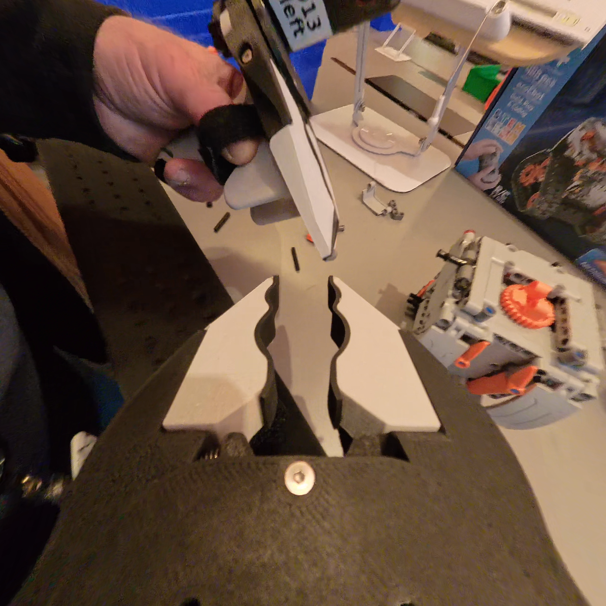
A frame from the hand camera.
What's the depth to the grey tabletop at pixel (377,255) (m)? 0.299
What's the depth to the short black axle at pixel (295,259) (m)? 0.275
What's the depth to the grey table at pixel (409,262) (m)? 0.300
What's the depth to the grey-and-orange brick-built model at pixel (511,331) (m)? 0.147
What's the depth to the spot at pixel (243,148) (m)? 0.139
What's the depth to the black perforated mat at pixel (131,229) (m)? 0.244
